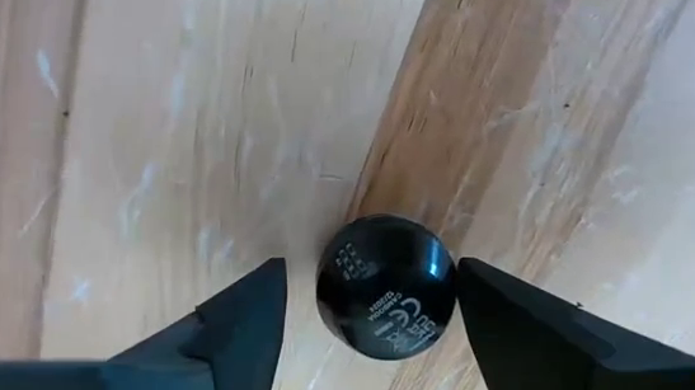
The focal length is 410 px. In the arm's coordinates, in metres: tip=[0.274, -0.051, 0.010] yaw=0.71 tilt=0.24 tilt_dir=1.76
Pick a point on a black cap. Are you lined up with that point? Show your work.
Black cap: at (385, 287)
Going straight down, the gripper lands at: (376, 279)
Error right in the image ≈ -0.002 m
Error up in the image ≈ 0.003 m
Image right, in the arm's axes = (cos(yaw), sin(yaw)) = (cos(0.71), sin(0.71)) = (0.758, 0.652)
Image up, in the arm's axes = (-sin(yaw), cos(yaw)) = (-0.652, 0.758)
Move = error right × image right + error up × image up = -0.002 × (0.758, 0.652) + 0.003 × (-0.652, 0.758) = (-0.003, 0.001) m
New position = tip + move = (0.274, -0.051) + (-0.003, 0.001) = (0.271, -0.050) m
Length of the move = √((-0.003)² + 0.001²) = 0.003 m
Lined up (within 0.02 m)? 0.003 < 0.02, so yes
